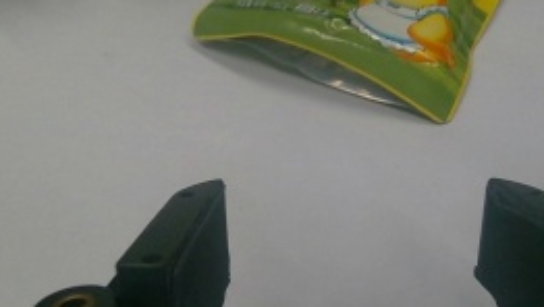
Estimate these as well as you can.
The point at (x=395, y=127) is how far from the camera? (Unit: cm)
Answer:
20.6
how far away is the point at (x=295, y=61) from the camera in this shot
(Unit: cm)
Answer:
22.8
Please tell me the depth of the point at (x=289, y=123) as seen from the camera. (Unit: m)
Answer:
0.212
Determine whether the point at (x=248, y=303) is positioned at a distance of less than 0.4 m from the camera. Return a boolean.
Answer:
True
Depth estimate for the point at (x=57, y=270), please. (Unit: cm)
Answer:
16.8
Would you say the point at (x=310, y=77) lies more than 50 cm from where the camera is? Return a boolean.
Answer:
False
